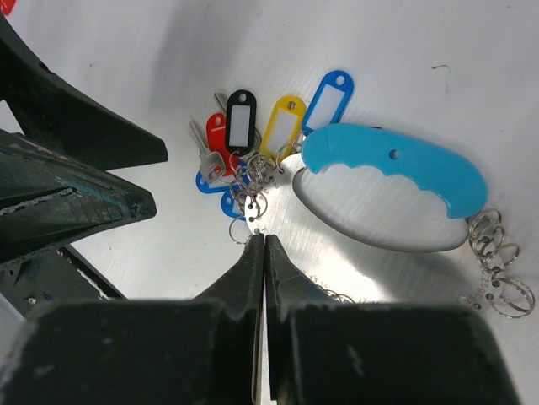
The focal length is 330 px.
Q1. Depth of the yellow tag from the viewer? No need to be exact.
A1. 9 inches.

